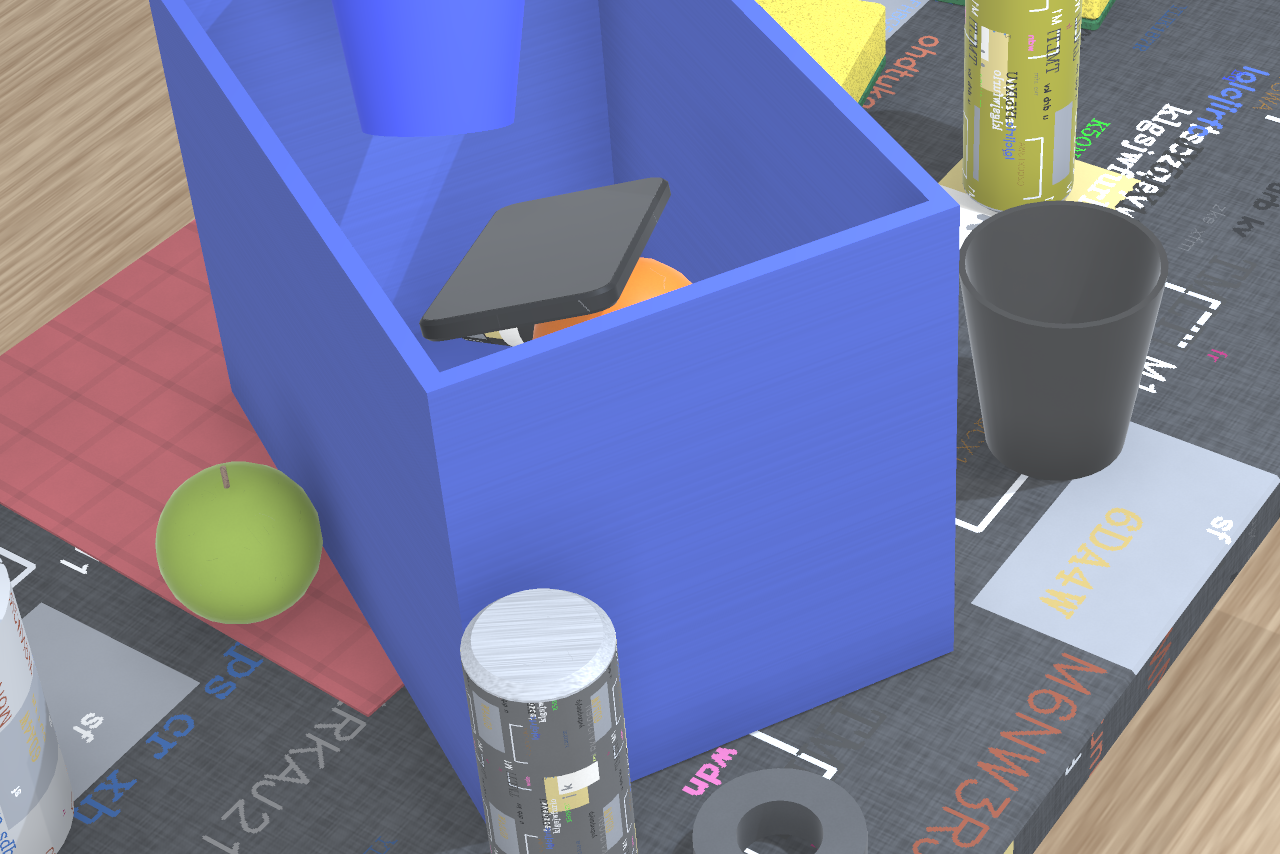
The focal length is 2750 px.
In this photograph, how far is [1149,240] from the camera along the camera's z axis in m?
1.14

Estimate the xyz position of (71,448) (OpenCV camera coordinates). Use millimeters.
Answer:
(-253, 10, 1224)

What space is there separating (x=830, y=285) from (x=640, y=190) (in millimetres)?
176

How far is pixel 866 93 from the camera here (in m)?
1.39

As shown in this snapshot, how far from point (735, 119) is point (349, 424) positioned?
0.20 metres

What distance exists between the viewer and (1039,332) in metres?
1.10

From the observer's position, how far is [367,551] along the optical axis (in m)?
1.08

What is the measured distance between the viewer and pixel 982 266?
1158 millimetres

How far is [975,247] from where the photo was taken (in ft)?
3.77

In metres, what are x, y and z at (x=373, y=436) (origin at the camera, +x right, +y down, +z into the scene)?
(-0.096, 0.003, 0.993)

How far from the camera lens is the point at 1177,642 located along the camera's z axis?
1.12 m

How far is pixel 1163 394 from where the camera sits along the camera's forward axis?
3.956 feet

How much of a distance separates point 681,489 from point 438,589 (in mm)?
94

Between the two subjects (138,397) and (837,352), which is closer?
(837,352)

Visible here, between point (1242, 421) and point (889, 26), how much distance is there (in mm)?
351

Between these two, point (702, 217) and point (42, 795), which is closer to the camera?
point (42, 795)

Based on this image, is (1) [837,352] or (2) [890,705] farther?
(2) [890,705]
